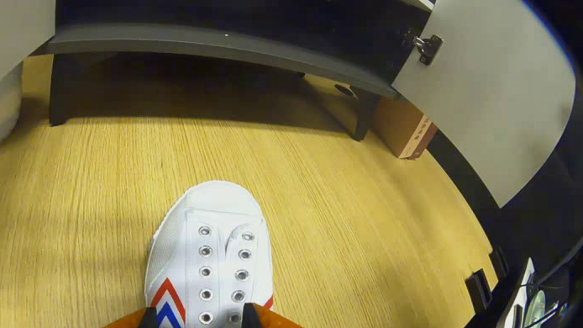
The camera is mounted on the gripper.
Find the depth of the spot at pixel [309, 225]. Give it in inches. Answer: Maybe 11.8 in.
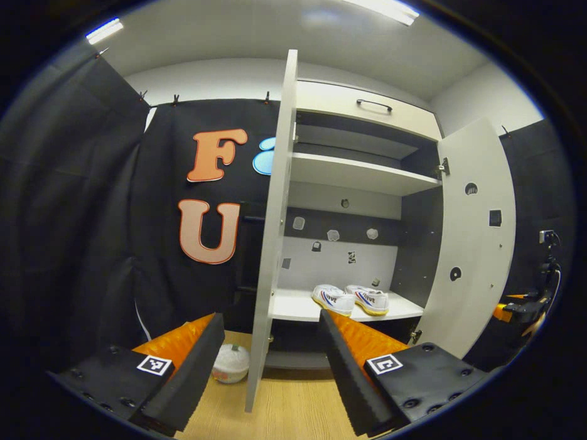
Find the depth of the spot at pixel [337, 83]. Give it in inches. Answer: Maybe 21.1 in.
